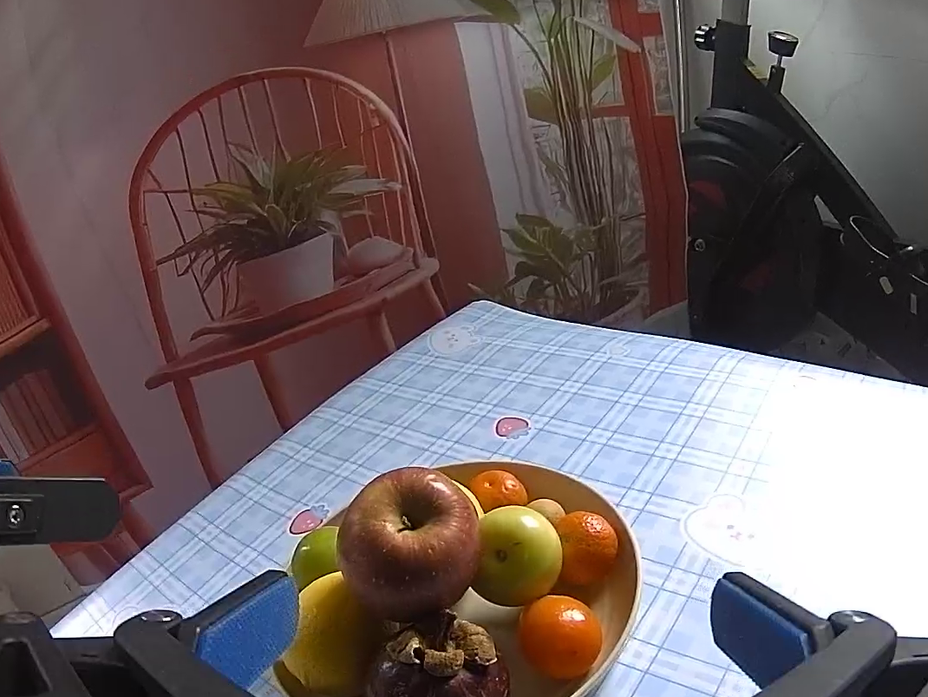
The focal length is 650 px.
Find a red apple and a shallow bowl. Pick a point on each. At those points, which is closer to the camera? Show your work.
Red apple: pixel (409, 553), depth ≈ 24.7 cm
Shallow bowl: pixel (624, 592), depth ≈ 29.8 cm
Compare the depths: 24.7 < 29.8
Answer: red apple
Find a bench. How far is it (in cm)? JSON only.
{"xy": [810, 452], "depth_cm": 38.0}
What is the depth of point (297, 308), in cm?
87.9
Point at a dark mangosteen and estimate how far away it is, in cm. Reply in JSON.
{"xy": [437, 681], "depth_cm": 23.5}
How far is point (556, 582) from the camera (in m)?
0.32
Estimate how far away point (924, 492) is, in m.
0.33
